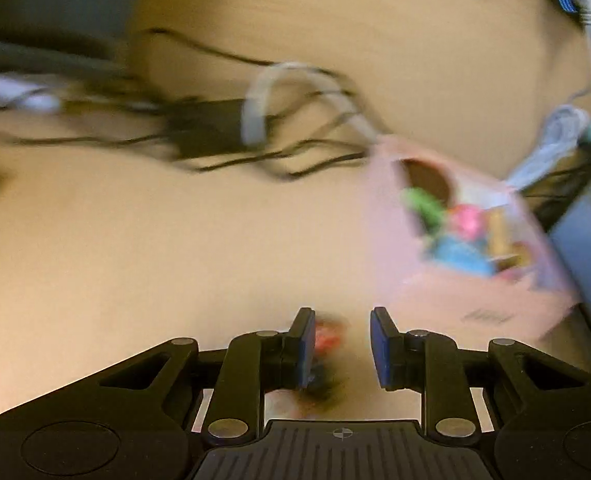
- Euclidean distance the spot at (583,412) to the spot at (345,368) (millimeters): 202
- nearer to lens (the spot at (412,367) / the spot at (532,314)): spot at (412,367)
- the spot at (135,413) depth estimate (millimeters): 65
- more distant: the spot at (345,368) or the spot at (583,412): spot at (345,368)
